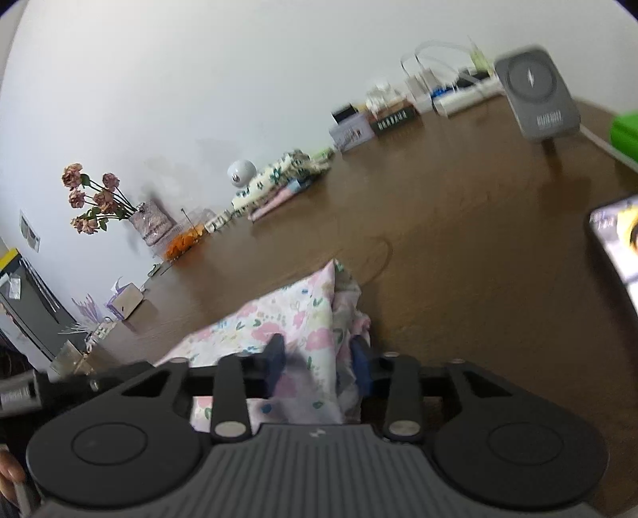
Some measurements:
**I'm trying to figure out if the vase seen at (x=148, y=219) or the grey square charger seen at (x=536, y=94) is closer to the camera. Which?
a: the grey square charger
b: the vase**
a

**So which is further, the spot at pixel (x=220, y=267) or the spot at pixel (x=505, y=351)?
a: the spot at pixel (x=220, y=267)
b: the spot at pixel (x=505, y=351)**
a

**Which of the two, the spot at pixel (x=144, y=312) or the spot at pixel (x=202, y=111), is further from the camera?
a: the spot at pixel (x=144, y=312)
b: the spot at pixel (x=202, y=111)**
b

**How far back from the lens is the spot at pixel (x=107, y=88)?
a: 17.3 cm
b: 46.4 cm
c: 75.9 cm
d: 28.3 cm**
c

**The spot at pixel (x=107, y=88) is how far from the vase seen at (x=148, y=219)?
a: 181.1 cm
b: 103.7 cm
c: 34.0 cm
d: 59.4 cm**
d

**Relative to the camera, is the spot at pixel (x=557, y=175) nearer than the spot at pixel (x=504, y=387)?
a: No
b: Yes**
a

